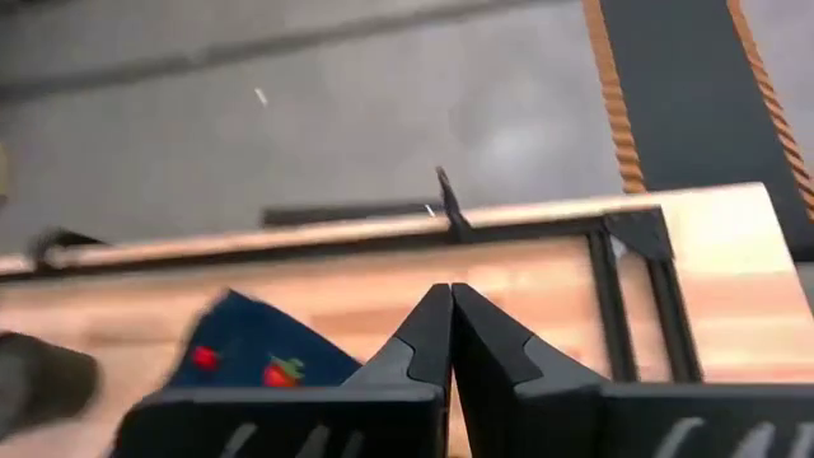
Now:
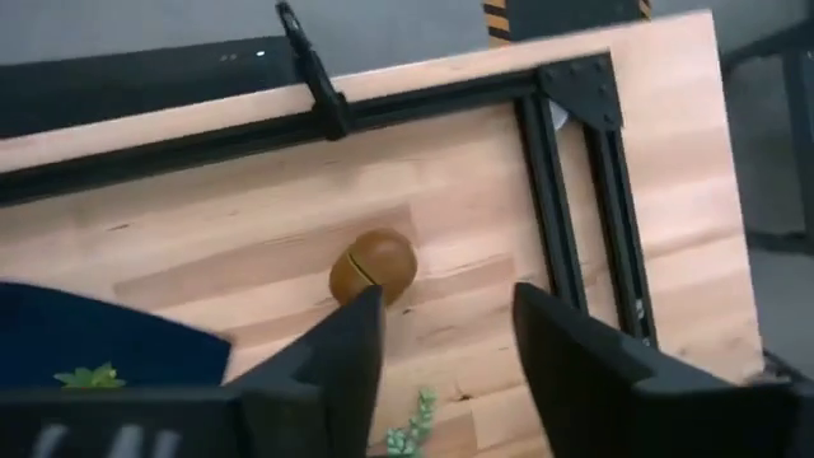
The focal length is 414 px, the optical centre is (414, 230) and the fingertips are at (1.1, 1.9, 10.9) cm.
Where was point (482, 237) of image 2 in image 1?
[557, 328]
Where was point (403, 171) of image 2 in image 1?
[502, 273]
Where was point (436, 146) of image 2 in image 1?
[528, 261]
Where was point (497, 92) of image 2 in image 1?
[572, 227]
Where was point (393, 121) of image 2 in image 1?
[497, 239]
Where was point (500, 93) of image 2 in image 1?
[574, 228]
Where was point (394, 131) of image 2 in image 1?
[499, 247]
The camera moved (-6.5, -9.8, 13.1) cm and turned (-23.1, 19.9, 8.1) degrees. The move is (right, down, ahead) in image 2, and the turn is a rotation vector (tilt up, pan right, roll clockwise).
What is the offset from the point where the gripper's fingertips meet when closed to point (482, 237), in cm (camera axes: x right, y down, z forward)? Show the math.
Match in image 1: (557, 328)
Lens distortion: small
Without the rotation = (557, 328) rotated by (23.1, -19.9, -8.1) degrees = (406, 147)
Parallax in y = 147 − 237 = -90 px
Pixels from centre = 147 − 230 = -83 px
Depth = (focal length × move down − pixels from centre × move ahead) ÷ parallax = (414 × (-9.8) − (-83) × 13.1) ÷ (-90) = (-4057.2 − (-1087.3)) ÷ (-90) = -2969.9 ÷ (-90) = 33.0 cm
Right of the camera = (x − centre x) × depth ÷ focal length = (482 − 414) × 33.0 ÷ 414 = 5.4 cm
Down from the camera = (y − centre y) × depth ÷ focal length = (237 − 230) × 33.0 ÷ 414 = 0.6 cm
From the fingertips = (right, down, depth) − fingertips = (5.4, 0.6, 33.0) − (1.1, 1.9, 10.9) = (4.3, -1.3, 22.1) cm
Between the fingers? no
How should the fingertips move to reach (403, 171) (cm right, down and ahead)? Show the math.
Match in image 1: (502, 273)
Lens distortion: small
Without the rotation = (502, 273) rotated by (23.1, -19.9, -8.1) degrees = (349, 99)
Parallax in y = 99 − 171 = -72 px
Pixels from centre = 99 − 230 = -131 px
Depth = (focal length × move down − pixels from centre × move ahead) ÷ parallax = (414 × (-9.8) − (-131) × 13.1) ÷ (-72) = (-4057.2 − (-1716.1)) ÷ (-72) = -2341.1 ÷ (-72) = 32.5 cm
Right of the camera = (x − centre x) × depth ÷ focal length = (403 − 414) × 32.5 ÷ 414 = -0.9 cm
Down from the camera = (y − centre y) × depth ÷ focal length = (171 − 230) × 32.5 ÷ 414 = -4.6 cm
From the fingertips = (right, down, depth) − fingertips = (-0.9, -4.6, 32.5) − (1.1, 1.9, 10.9) = (-2.0, -6.5, 21.6) cm
Between the fingers? no
